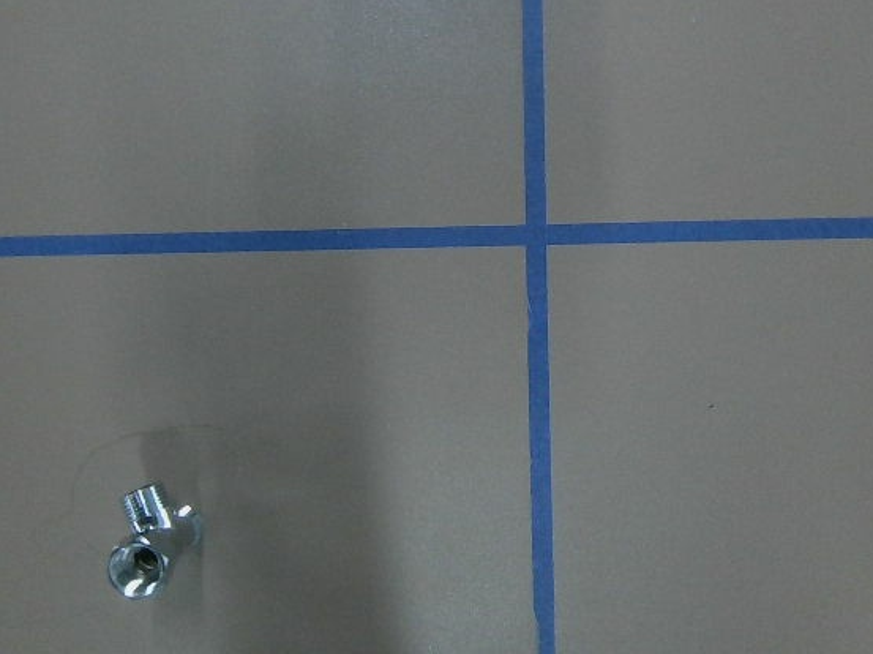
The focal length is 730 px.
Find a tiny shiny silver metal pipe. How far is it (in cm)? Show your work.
Pixel: (141, 563)
Edge pixels: (112, 583), (169, 507)
Size in pixels = √((169 − 112)² + (583 − 507)²) = 95 px
Real size ≈ 3.8 cm
Depth = focal length × real size ÷ size in pixels = 730 × 3.8 ÷ 95 = 29.2 cm
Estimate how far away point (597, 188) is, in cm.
35.4
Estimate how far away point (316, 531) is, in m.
0.355
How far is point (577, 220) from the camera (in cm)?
35.4
